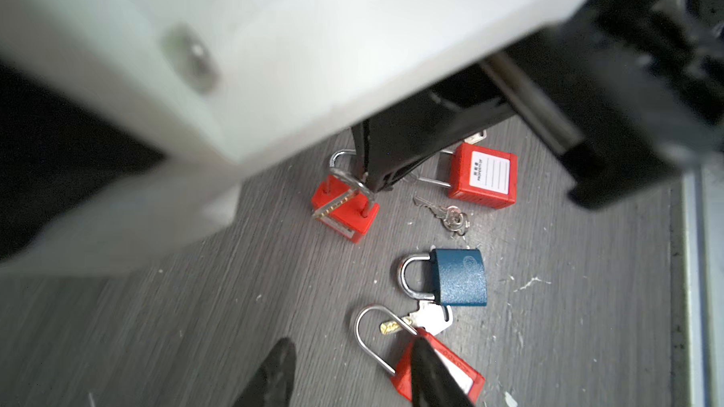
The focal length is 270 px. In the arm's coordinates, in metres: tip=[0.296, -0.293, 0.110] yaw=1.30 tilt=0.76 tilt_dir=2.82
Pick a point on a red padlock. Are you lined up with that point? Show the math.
Red padlock: at (469, 379)
Going straight down, the gripper lands at: (340, 322)
Error right in the picture ≈ 0.080 m
Error up in the picture ≈ -0.031 m
Picture right, in the arm's axes = (cos(yaw), sin(yaw)) = (cos(1.30), sin(1.30)) = (0.267, 0.964)
Picture up, in the arm's axes = (-sin(yaw), cos(yaw)) = (-0.964, 0.267)
Move = error right · picture right + error up · picture up = 0.080 · (0.267, 0.964) + (-0.031) · (-0.964, 0.267) = (0.051, 0.069) m
Goal = tip + move = (0.296, -0.293) + (0.051, 0.069) = (0.347, -0.224) m
Length of the move = √(0.051² + 0.069²) = 0.086 m
Lined up (within 0.02 m)? 0.086 ≥ 0.02, so no
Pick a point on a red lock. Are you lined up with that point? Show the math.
Red lock: at (482, 174)
Going straight down, the gripper lands at: (340, 322)
Error right in the picture ≈ 0.107 m
Error up in the picture ≈ 0.098 m
Picture right, in the arm's axes = (cos(yaw), sin(yaw)) = (cos(1.30), sin(1.30)) = (0.267, 0.964)
Picture up, in the arm's axes = (-sin(yaw), cos(yaw)) = (-0.964, 0.267)
Move = error right · picture right + error up · picture up = 0.107 · (0.267, 0.964) + 0.098 · (-0.964, 0.267) = (-0.066, 0.129) m
Goal = tip + move = (0.296, -0.293) + (-0.066, 0.129) = (0.230, -0.164) m
Length of the move = √((-0.066)² + 0.129²) = 0.145 m
Lined up (within 0.02 m)? 0.145 ≥ 0.02, so no
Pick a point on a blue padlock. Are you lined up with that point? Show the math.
Blue padlock: at (458, 277)
Going straight down, the gripper lands at: (340, 322)
Error right in the picture ≈ 0.082 m
Error up in the picture ≈ 0.028 m
Picture right, in the arm's axes = (cos(yaw), sin(yaw)) = (cos(1.30), sin(1.30)) = (0.267, 0.964)
Picture up, in the arm's axes = (-sin(yaw), cos(yaw)) = (-0.964, 0.267)
Move = error right · picture right + error up · picture up = 0.082 · (0.267, 0.964) + 0.028 · (-0.964, 0.267) = (-0.005, 0.087) m
Goal = tip + move = (0.296, -0.293) + (-0.005, 0.087) = (0.291, -0.206) m
Length of the move = √((-0.005)² + 0.087²) = 0.087 m
Lined up (within 0.02 m)? 0.087 ≥ 0.02, so no
